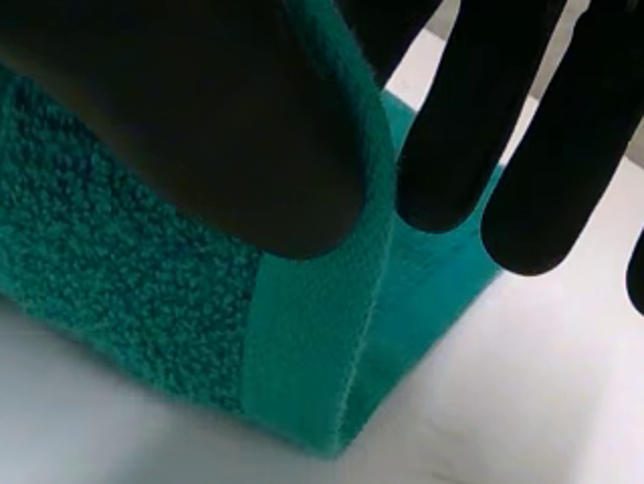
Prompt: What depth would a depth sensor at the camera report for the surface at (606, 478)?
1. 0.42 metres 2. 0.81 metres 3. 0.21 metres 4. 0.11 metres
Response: 3. 0.21 metres

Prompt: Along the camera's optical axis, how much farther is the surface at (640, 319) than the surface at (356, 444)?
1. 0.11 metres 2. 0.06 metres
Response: 1. 0.11 metres

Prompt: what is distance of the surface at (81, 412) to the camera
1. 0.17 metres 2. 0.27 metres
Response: 1. 0.17 metres

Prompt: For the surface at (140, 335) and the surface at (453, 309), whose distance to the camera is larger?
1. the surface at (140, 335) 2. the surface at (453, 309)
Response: 2. the surface at (453, 309)

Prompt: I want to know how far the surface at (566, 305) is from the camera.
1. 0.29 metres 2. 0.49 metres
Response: 1. 0.29 metres

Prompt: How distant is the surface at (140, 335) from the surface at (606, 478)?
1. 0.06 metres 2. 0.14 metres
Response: 2. 0.14 metres

